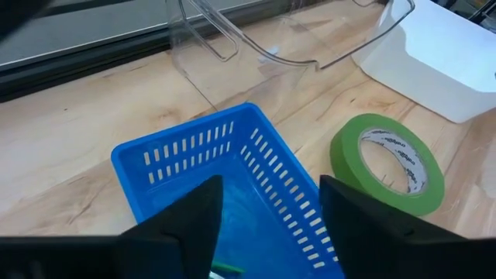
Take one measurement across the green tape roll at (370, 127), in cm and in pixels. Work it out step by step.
Real size ≈ 12.2 cm
Edge pixels: (335, 135), (443, 188)
Size in the image = sqrt((443 - 335)^2 + (188 - 135)^2) = 120 px
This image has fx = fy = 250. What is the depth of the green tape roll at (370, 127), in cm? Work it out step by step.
Depth = focal length * real size / size in the image = 250 * 12.2 / 120 = 25.4 cm
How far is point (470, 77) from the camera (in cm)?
40.8
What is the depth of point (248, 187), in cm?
22.2
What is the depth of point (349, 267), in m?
0.081
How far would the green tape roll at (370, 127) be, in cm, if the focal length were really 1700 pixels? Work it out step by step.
Depth = focal length * real size / size in the image = 1700 * 12.2 / 120 = 172.8 cm
